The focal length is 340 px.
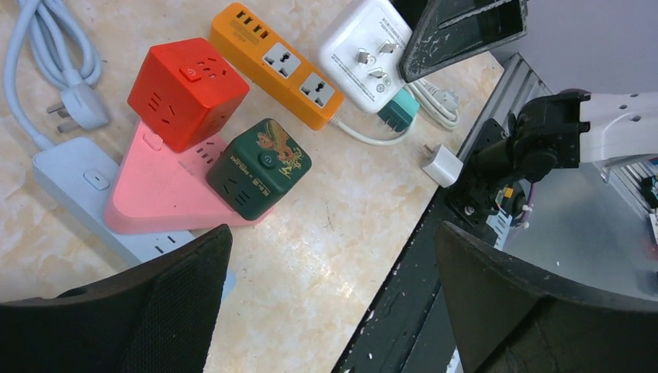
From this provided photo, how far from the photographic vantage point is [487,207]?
0.476 meters

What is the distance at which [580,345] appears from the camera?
63 millimetres

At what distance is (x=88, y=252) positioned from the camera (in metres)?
0.267

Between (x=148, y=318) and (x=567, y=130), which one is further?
(x=567, y=130)

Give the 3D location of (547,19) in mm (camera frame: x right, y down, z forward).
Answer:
(384, -300, 598)

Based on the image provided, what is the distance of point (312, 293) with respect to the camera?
341 millimetres

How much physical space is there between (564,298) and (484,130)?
0.514 m

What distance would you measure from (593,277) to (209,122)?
64.7 centimetres

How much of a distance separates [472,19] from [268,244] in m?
0.256

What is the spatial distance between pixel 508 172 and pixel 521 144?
58 millimetres

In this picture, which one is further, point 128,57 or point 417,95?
point 417,95

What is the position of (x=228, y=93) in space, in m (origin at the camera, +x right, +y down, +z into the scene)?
(-0.083, -0.073, 0.262)

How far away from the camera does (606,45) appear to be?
22.67 inches

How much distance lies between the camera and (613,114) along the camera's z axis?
0.355 meters

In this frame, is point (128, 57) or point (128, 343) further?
point (128, 57)

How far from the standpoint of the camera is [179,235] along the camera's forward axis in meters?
0.275

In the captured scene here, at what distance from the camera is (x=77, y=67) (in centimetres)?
30.0

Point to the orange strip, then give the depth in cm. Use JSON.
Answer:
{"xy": [275, 62], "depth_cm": 36.2}
